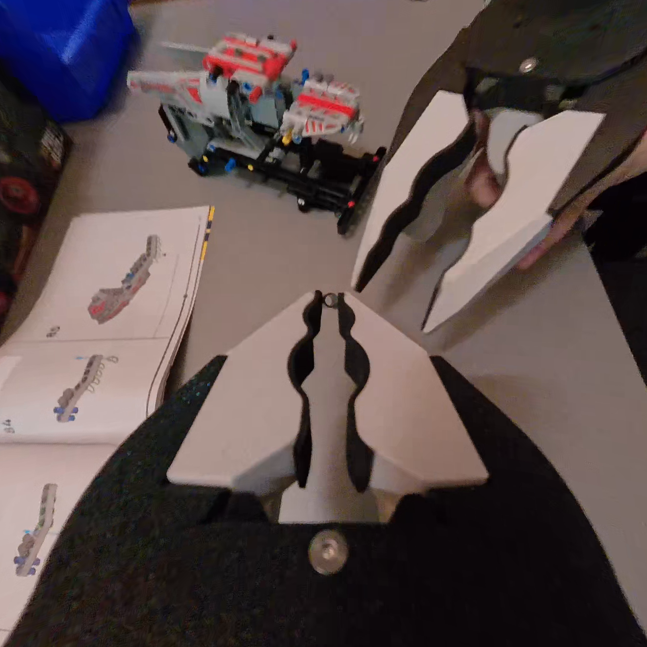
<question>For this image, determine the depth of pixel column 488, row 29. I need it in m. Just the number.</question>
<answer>0.148</answer>
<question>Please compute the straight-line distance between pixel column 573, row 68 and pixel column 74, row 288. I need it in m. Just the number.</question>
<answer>0.333</answer>
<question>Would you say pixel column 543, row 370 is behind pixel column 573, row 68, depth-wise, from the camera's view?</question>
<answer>yes</answer>
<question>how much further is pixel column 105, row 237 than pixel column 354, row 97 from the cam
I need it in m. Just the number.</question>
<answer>0.073</answer>
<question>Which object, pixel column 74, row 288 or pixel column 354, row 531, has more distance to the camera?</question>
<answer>pixel column 74, row 288</answer>
